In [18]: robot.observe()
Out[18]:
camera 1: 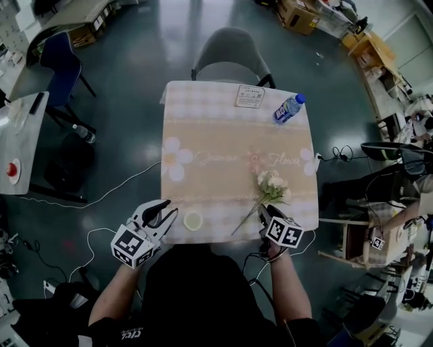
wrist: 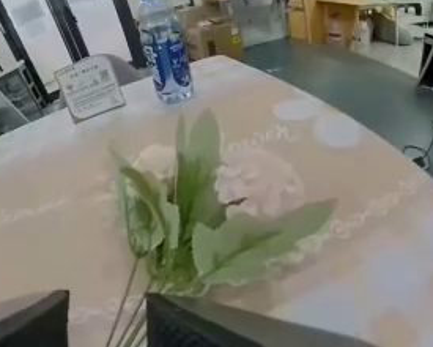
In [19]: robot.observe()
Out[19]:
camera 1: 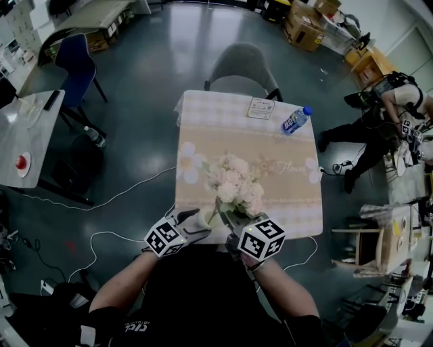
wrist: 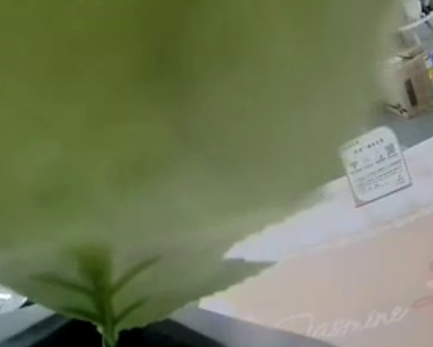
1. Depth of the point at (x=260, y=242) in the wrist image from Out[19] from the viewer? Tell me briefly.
Close to 0.528 metres.
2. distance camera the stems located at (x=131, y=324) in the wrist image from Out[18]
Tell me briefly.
Somewhere near 0.156 metres.
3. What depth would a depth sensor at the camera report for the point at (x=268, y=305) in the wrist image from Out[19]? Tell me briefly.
That's 0.370 metres.
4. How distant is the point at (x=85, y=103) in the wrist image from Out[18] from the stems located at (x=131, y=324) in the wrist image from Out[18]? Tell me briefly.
I'd say 0.428 metres.
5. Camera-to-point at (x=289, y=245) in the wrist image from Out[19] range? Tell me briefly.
That's 0.483 metres.
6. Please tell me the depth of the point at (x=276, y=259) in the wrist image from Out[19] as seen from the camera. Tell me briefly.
Close to 0.460 metres.
